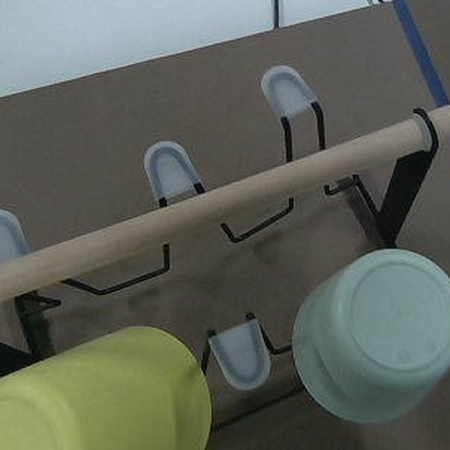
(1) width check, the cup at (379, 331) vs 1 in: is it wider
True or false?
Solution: true
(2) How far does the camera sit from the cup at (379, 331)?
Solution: approx. 26.6 cm
